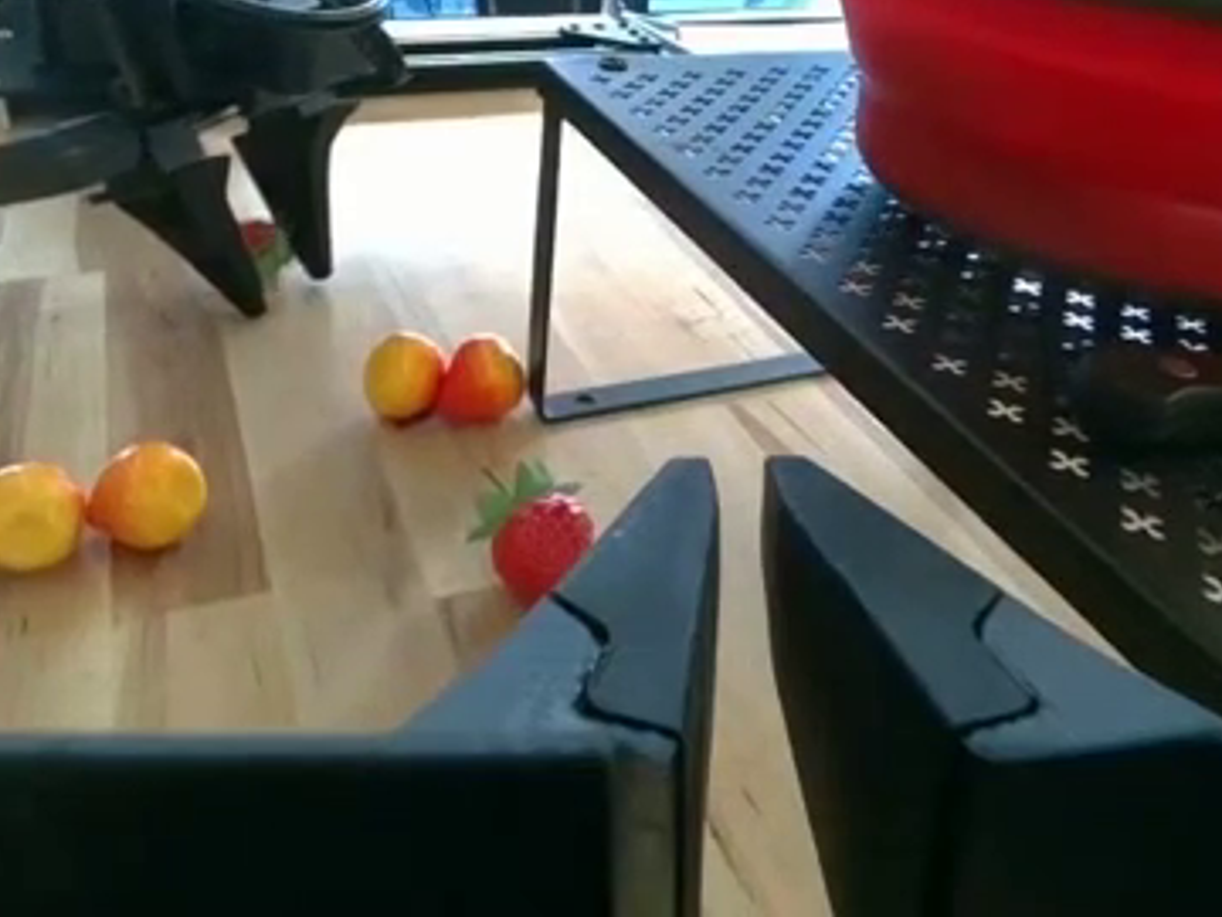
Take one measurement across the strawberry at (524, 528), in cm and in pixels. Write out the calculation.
Physical span: about 2.9 cm
Opposite edges: (492, 551), (572, 494)
Apparent span = sqrt((572 - 492)^2 + (551 - 494)^2) = 98 px
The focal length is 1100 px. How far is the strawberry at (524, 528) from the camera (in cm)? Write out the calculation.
Distance from the camera = focal length * physical span / apparent span = 1100 * 2.9 / 98 = 32.6 cm
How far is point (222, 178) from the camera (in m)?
0.44
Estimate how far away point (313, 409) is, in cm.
41.0
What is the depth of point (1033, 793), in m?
0.05
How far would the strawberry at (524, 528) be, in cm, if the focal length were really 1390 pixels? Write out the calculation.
Distance from the camera = focal length * physical span / apparent span = 1390 * 2.9 / 98 = 41.1 cm
